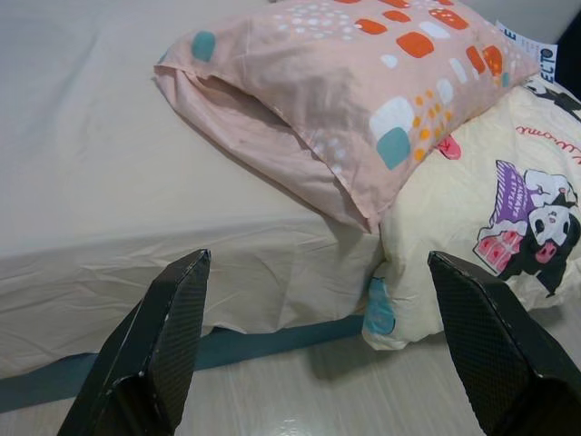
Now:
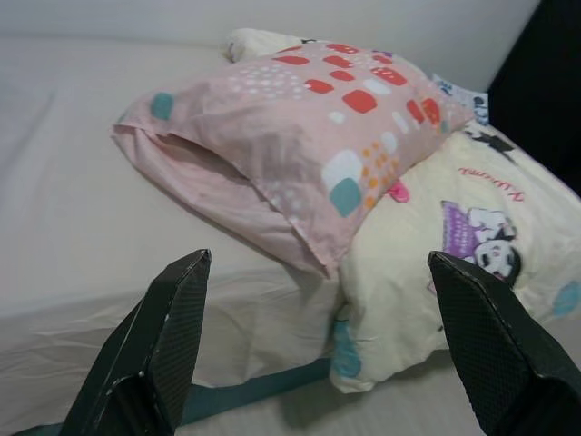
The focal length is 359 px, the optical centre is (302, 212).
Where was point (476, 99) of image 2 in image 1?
[543, 51]
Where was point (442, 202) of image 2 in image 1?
[497, 161]
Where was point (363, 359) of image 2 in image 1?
[398, 318]
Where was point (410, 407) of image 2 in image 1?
[439, 370]
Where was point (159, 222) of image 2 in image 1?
[198, 166]
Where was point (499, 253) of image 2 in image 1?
[556, 220]
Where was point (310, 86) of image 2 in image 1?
[361, 26]
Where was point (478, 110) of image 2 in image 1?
[544, 64]
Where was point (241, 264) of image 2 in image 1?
[280, 213]
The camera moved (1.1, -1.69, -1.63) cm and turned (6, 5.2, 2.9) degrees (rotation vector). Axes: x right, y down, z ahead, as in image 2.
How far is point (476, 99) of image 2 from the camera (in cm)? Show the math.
Match in image 1: (543, 51)
Lens distortion: small
With the camera's turn undone = (543, 51) rotated by (-6, -5.2, -2.9) degrees = (483, 91)
Disparity in y = 91 - 99 = -8 px, too small to triangulate
Depth: about 108.2 cm
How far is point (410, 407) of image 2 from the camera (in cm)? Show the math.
Match in image 1: (439, 370)
Lens distortion: small
With the camera's turn undone = (439, 370) rotated by (-6, -5.2, -2.9) degrees = (418, 405)
Disparity in x = 418 - 410 = 8 px, too small to triangulate
Depth: about 83.3 cm
